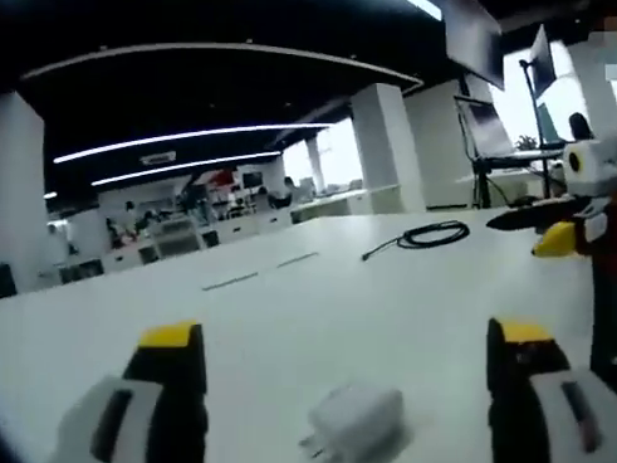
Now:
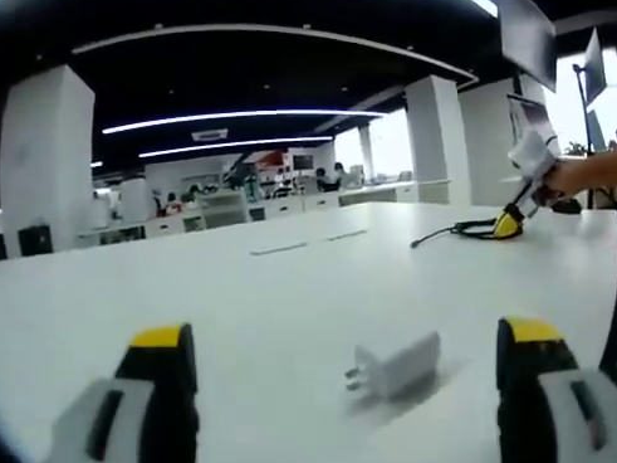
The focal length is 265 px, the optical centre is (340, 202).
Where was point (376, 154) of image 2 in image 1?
[325, 165]
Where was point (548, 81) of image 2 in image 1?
[495, 78]
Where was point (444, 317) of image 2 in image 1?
[405, 355]
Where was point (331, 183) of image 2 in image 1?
[282, 198]
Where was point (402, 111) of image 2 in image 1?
[348, 120]
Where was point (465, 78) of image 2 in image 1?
[410, 83]
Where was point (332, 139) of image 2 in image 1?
[280, 153]
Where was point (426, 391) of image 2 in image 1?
[394, 448]
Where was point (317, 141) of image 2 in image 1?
[265, 157]
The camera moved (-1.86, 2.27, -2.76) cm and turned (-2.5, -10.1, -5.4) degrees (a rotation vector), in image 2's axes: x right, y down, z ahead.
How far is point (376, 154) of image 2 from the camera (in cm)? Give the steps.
In image 1: (325, 165)
Lens distortion: small
Without the rotation = (325, 165) rotated by (2.5, 10.1, 5.4) degrees = (376, 154)
Shift in x = 376 - 376 = 0 px, too small to triangulate
Depth ≈ 629.0 cm
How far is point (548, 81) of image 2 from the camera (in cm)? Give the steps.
In image 1: (495, 78)
Lens distortion: too large to triangulate
Depth ≈ 76.6 cm
